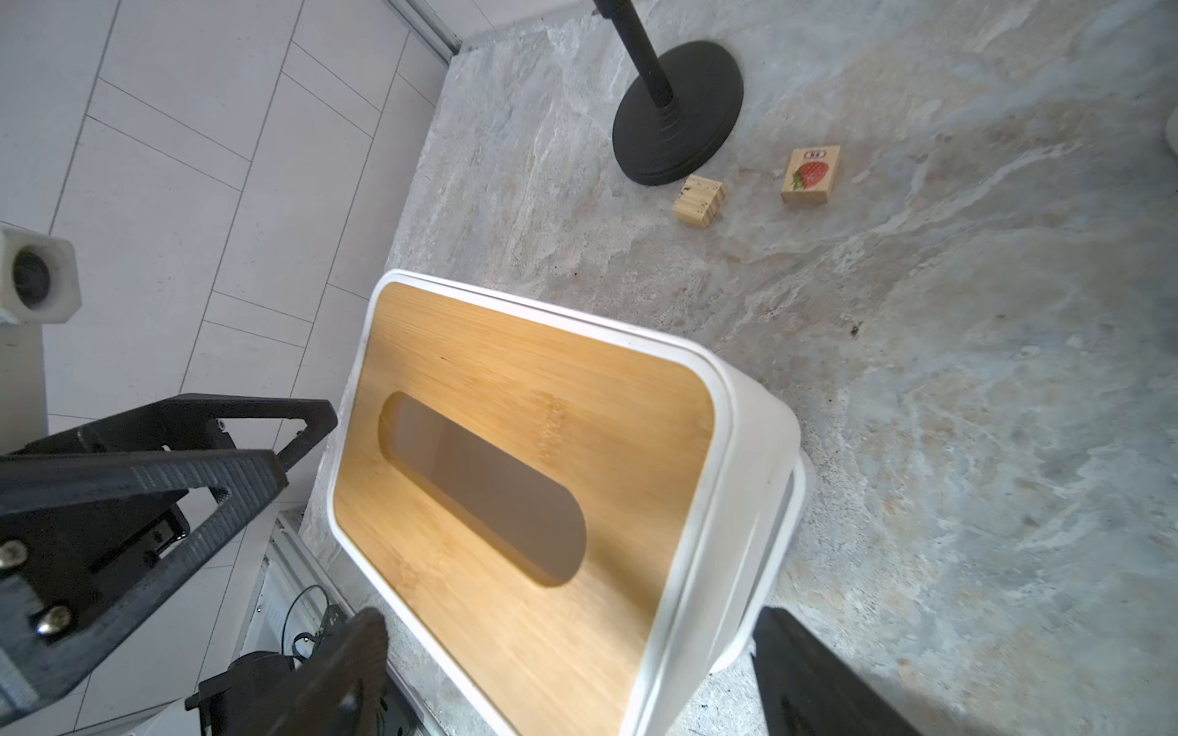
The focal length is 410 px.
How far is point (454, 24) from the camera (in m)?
0.589
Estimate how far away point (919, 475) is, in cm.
23.9
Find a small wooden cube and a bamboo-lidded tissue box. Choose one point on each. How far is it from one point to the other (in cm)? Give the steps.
Small wooden cube: pixel (812, 170), depth ≈ 28.7 cm
Bamboo-lidded tissue box: pixel (566, 497), depth ≈ 13.3 cm
Difference in the image plane ≈ 24.4 cm
Depth difference = 28.7 − 13.3 = 15.4 cm
Total distance = √(difference in the image plane² + depth difference²) = √(24.4² + 15.4²) = 28.9 cm
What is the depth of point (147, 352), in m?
0.507
